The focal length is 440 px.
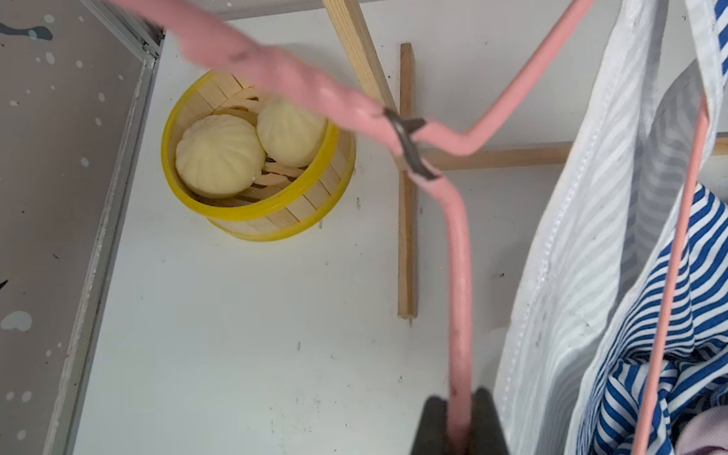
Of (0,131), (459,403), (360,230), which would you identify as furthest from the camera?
(0,131)

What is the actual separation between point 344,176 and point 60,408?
33.9cm

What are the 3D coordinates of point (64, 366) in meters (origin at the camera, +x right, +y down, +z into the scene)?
(-0.286, 0.122, 0.519)

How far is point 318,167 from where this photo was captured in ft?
1.306

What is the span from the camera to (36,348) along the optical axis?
1.619ft

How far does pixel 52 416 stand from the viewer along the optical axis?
0.505 metres

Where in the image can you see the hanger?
(461, 272)

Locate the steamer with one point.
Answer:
(257, 161)

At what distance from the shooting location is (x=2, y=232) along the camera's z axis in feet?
1.521

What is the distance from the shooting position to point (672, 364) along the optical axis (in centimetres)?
27.4

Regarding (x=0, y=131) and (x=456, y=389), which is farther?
(x=0, y=131)

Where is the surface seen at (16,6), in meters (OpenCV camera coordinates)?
(-0.332, -0.205, 0.476)

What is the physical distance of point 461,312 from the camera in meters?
0.085

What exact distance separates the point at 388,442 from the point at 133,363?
0.237 meters

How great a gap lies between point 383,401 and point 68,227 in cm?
37.5

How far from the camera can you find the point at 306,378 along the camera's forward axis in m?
0.406

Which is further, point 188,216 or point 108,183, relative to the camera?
point 108,183

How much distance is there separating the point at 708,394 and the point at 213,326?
1.292 feet

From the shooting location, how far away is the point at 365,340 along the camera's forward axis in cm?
40.2
